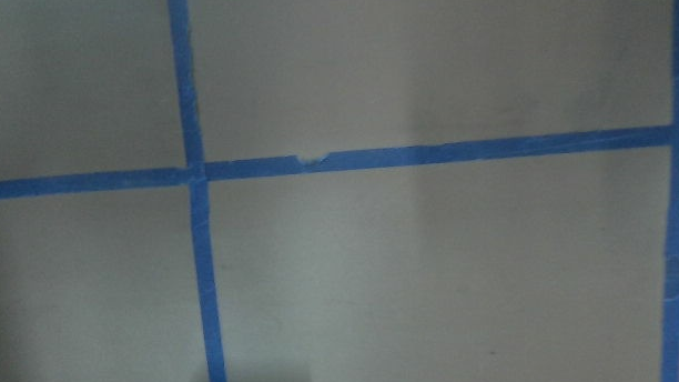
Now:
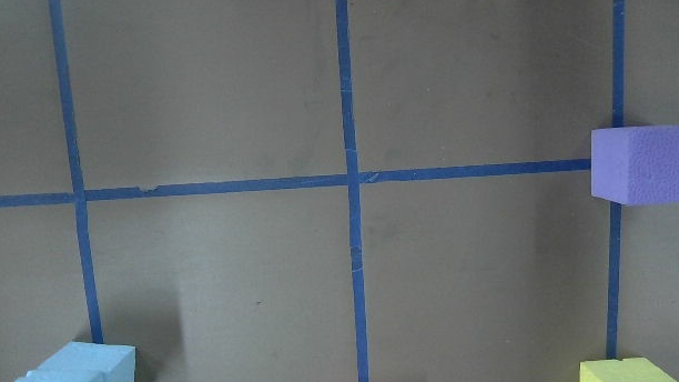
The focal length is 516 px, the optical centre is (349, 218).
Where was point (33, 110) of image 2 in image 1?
[119, 25]
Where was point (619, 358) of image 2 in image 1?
out of view
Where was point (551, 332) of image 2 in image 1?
out of view
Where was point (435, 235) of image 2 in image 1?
out of view
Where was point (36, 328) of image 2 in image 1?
out of view
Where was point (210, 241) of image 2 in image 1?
[414, 248]
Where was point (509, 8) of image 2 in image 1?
out of view
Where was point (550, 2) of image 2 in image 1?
out of view
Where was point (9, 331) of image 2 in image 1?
out of view
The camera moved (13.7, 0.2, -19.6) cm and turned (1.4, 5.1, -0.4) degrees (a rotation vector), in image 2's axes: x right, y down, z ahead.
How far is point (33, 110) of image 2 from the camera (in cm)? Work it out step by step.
Match in image 1: (119, 25)
Lens distortion: small
Corrected for the turn = (119, 25) rotated by (-1.4, -5.1, 0.4) degrees = (65, 29)
Shift in y = 29 - 110 = -81 px
Pixels from centre = 29 - 218 = -189 px
Depth = (focal length · move down - pixels from centre · move ahead) / shift = (516 · 0.2 - (-189) · (-19.6)) / (-81) = (103.2 - 3704.4) / (-81) = -3601.2 / (-81) = 44.5 cm
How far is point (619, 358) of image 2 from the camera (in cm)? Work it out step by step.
Match in image 1: out of view, so can't triangulate
Estimated depth ≈ 49.4 cm
